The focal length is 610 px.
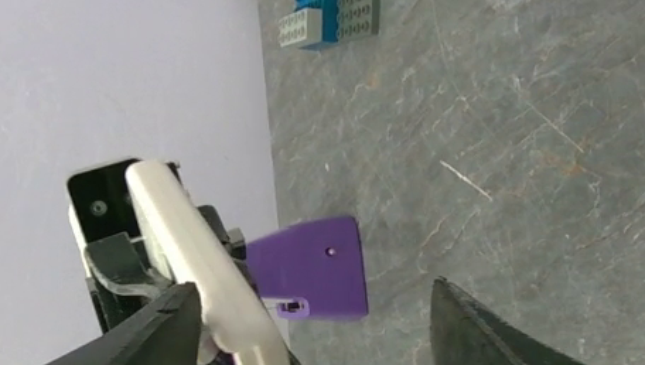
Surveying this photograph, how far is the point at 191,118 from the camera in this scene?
850 mm

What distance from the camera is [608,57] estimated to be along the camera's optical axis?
15.31 inches

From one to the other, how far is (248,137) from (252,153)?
0.023m

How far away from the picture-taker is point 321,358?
2.347ft

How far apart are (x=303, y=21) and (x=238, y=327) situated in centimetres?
55.5

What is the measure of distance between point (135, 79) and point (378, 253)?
42.7 centimetres

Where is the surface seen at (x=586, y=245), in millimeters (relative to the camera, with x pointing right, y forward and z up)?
(174, 400, -42)

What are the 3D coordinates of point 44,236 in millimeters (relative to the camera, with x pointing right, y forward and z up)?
(-336, 733, -66)

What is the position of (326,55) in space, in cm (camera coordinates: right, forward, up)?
(0.4, 70.7, 14.3)

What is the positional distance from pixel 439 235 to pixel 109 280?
334 mm

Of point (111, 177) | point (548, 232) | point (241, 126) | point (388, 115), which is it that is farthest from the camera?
point (241, 126)

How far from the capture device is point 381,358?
60.8cm

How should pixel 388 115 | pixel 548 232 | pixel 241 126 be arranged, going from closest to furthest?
pixel 548 232 → pixel 388 115 → pixel 241 126

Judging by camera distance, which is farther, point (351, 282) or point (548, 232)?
point (351, 282)

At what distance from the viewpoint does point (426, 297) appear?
545 mm

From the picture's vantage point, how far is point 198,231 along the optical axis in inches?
7.66

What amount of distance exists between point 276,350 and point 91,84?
0.729m

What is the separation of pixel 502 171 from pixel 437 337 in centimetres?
35.3

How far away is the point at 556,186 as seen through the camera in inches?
16.64

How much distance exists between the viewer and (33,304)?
71.0cm

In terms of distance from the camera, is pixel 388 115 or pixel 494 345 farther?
pixel 388 115

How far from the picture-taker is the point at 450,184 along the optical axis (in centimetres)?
51.9

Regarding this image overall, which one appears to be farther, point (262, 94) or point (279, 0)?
point (262, 94)
